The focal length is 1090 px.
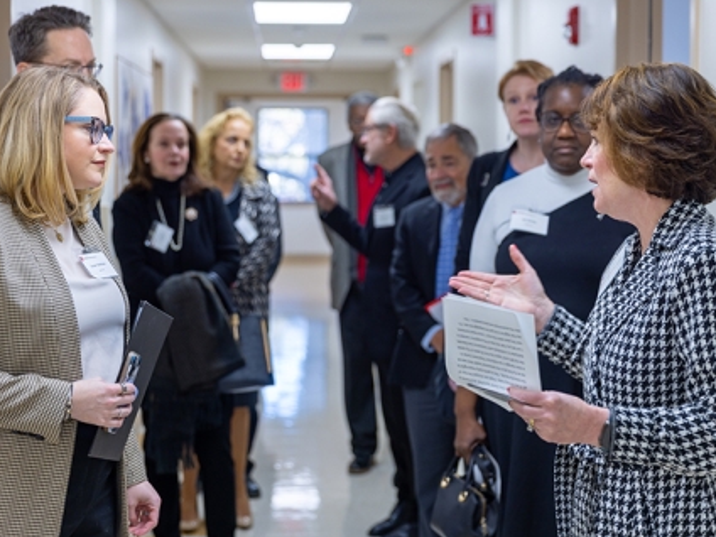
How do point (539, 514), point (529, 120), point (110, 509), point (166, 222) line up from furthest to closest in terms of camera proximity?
point (166, 222) → point (529, 120) → point (539, 514) → point (110, 509)

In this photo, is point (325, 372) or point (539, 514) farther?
point (325, 372)

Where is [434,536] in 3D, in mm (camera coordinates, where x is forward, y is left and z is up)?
(3676, -260, -907)

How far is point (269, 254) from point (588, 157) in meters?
3.27

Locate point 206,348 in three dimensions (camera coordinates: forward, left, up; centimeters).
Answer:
(383, 53, -28)

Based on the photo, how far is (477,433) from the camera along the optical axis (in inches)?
117

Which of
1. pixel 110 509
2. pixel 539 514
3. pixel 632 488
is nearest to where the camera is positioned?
pixel 632 488

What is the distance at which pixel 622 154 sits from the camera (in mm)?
1757

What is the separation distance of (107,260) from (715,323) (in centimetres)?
112

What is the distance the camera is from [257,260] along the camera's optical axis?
4.96 m

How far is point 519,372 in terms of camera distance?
1.78 metres

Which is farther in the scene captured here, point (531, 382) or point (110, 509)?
point (110, 509)

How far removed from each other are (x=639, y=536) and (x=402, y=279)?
221cm

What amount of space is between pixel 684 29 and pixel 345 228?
171 cm

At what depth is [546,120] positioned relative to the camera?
9.00ft

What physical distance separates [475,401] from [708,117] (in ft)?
4.76

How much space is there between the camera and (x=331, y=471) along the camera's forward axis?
5691mm

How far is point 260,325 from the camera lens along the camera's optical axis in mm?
4560

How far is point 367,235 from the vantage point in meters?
4.67

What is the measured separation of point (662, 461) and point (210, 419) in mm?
2503

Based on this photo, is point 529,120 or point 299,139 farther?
point 299,139

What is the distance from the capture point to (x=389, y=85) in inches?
636

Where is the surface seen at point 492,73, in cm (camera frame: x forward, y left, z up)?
(737, -90, 131)
